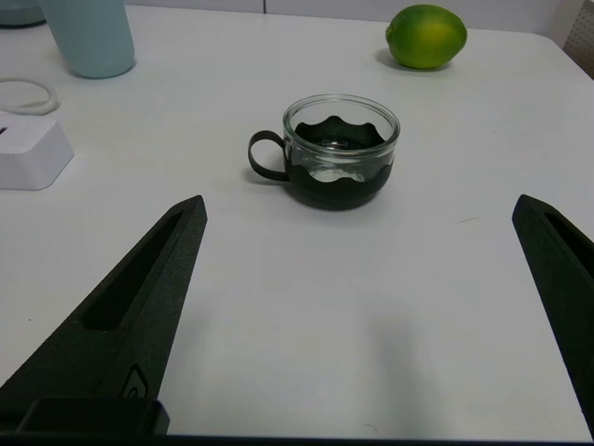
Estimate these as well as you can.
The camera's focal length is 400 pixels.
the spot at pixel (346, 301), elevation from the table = 0.0 cm
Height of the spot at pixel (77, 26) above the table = 5.3 cm
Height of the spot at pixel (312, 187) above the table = 2.0 cm
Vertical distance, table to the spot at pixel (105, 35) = 4.2 cm
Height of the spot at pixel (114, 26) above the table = 4.8 cm
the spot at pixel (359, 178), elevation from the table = 3.0 cm
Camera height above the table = 18.2 cm
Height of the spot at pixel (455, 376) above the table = 0.0 cm
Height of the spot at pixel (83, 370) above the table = 11.9 cm
